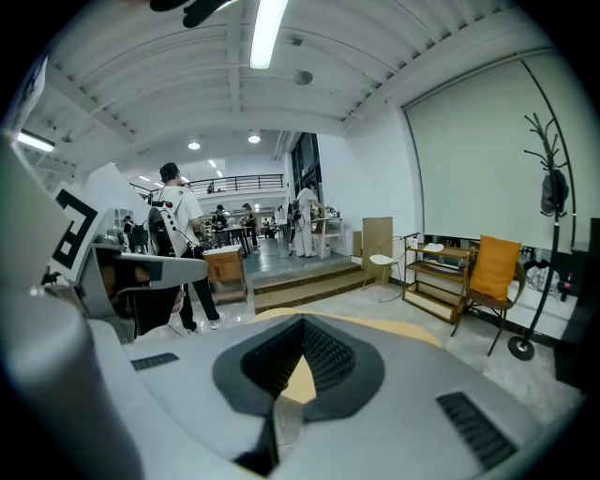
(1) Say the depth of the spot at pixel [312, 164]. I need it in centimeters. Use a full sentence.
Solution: In camera coordinates, the spot at pixel [312, 164] has a depth of 445.7 cm.
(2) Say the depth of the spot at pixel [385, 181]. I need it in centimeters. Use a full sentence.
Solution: In camera coordinates, the spot at pixel [385, 181] has a depth of 178.6 cm.
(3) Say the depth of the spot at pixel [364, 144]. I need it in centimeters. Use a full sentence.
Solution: In camera coordinates, the spot at pixel [364, 144] has a depth of 198.8 cm.
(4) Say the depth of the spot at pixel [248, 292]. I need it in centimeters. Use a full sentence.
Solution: In camera coordinates, the spot at pixel [248, 292] has a depth of 208.0 cm.
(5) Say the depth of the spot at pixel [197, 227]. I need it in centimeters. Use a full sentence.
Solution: In camera coordinates, the spot at pixel [197, 227] has a depth of 108.5 cm.
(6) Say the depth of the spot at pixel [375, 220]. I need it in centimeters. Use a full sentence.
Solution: In camera coordinates, the spot at pixel [375, 220] has a depth of 209.3 cm.
